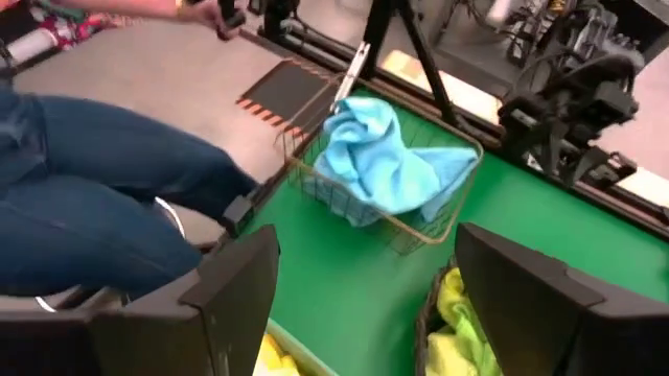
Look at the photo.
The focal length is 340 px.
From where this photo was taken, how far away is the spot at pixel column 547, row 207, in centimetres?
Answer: 67.8 cm
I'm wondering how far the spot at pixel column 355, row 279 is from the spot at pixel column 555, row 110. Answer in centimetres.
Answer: 38.9 cm
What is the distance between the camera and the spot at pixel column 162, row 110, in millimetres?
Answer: 1747 mm
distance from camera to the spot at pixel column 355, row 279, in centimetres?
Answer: 54.5 cm
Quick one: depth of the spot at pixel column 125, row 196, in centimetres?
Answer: 64.0 cm
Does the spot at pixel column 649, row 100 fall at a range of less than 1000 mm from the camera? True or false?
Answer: false
